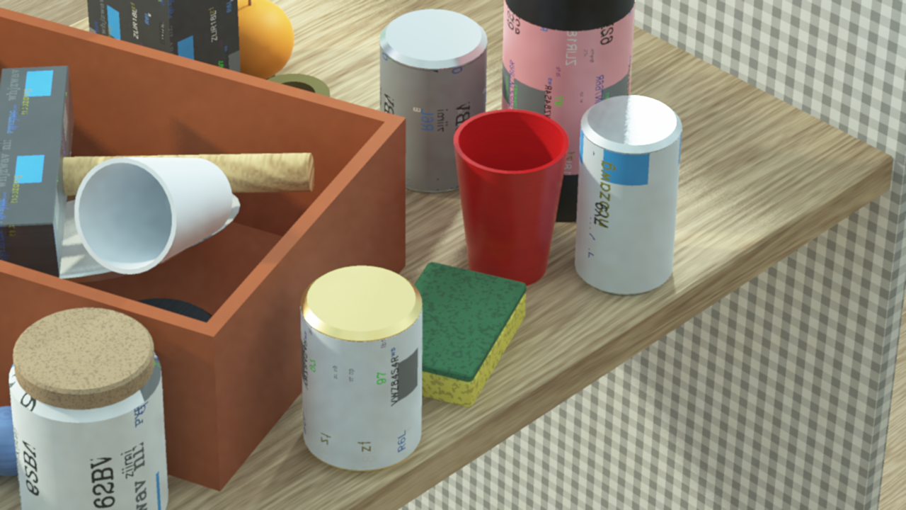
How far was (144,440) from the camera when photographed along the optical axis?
181.2 centimetres

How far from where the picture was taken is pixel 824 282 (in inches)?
90.58

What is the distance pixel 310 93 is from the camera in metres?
2.032

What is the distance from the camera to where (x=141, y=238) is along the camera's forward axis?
194.3 centimetres

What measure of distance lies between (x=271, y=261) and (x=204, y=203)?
0.223 ft

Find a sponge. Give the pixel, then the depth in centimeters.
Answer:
[465,329], 198.0 centimeters

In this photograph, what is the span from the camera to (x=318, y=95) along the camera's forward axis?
203.0 cm

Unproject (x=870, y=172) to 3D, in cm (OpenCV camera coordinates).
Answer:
(29.6, -5.8, 217.9)

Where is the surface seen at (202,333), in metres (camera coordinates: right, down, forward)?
(-0.148, 0.047, 1.822)

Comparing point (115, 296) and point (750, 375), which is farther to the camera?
point (750, 375)

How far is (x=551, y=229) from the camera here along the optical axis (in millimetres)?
2050

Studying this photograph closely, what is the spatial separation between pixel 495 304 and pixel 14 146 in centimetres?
32.8

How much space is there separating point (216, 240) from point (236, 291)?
0.804 feet

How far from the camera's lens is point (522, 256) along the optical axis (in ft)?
6.703

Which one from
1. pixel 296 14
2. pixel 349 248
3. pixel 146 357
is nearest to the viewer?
pixel 146 357

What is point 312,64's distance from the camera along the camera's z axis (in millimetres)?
2282

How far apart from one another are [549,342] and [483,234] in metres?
0.085

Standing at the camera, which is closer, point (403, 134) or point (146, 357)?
point (146, 357)
